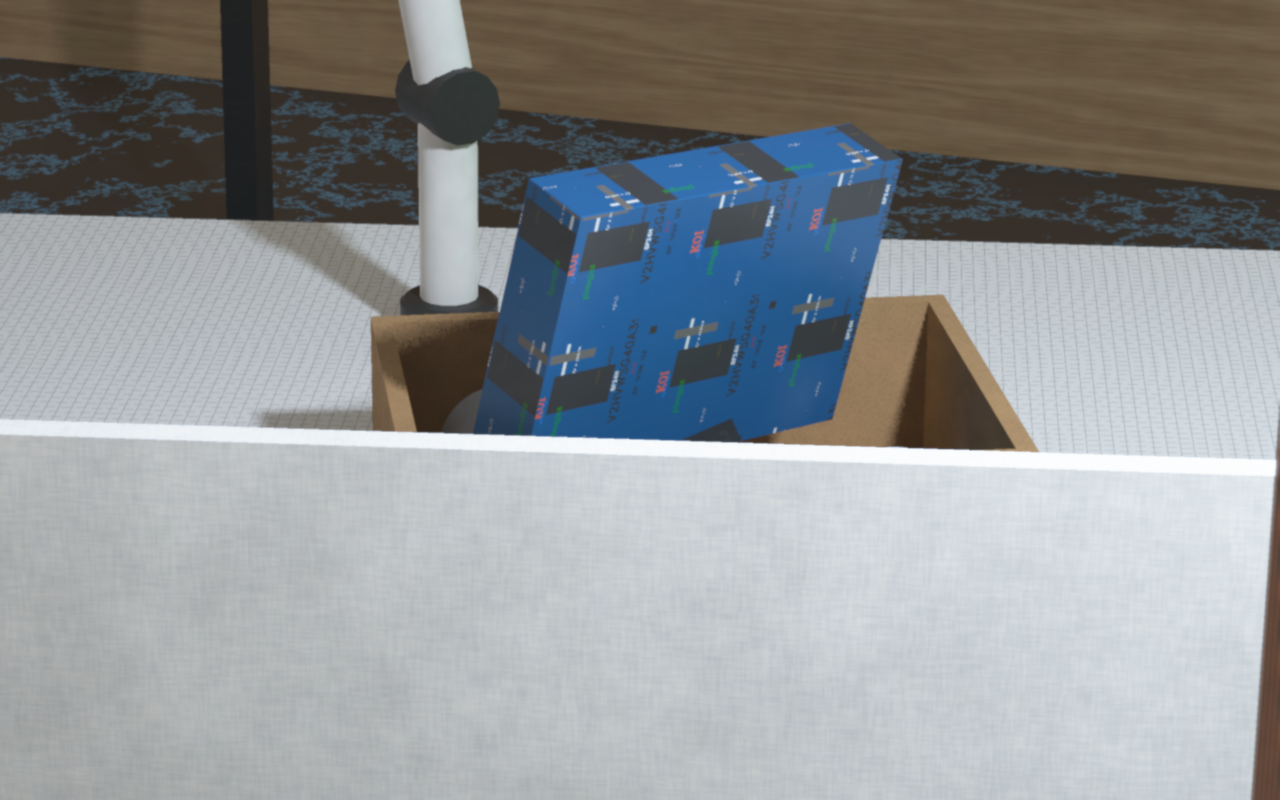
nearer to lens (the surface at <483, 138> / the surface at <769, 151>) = The surface at <769, 151>
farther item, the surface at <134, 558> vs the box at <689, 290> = The box at <689, 290>
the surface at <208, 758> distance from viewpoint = 2.1 meters
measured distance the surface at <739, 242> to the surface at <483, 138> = 3.2 meters
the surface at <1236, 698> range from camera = 2.0 meters
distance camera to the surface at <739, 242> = 2.5 meters
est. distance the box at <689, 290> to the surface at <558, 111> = 3.3 meters
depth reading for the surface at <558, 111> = 5.8 meters
